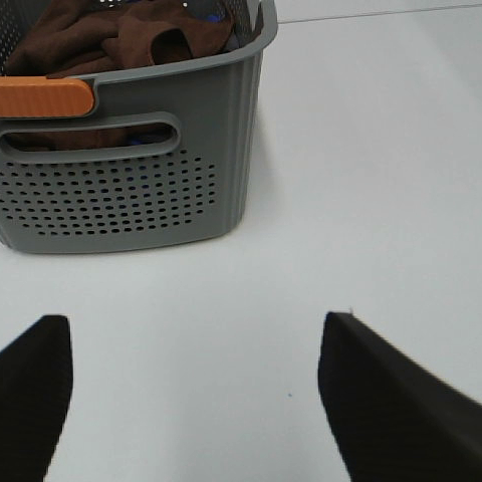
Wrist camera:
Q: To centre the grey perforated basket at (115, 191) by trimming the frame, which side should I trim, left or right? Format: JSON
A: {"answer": "right"}
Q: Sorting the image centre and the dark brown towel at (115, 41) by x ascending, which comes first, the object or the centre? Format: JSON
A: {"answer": "the object"}
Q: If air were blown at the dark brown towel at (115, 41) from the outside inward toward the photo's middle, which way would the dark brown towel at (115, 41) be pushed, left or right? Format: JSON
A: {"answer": "right"}
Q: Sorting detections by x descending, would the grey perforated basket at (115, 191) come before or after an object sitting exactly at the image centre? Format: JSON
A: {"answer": "after"}
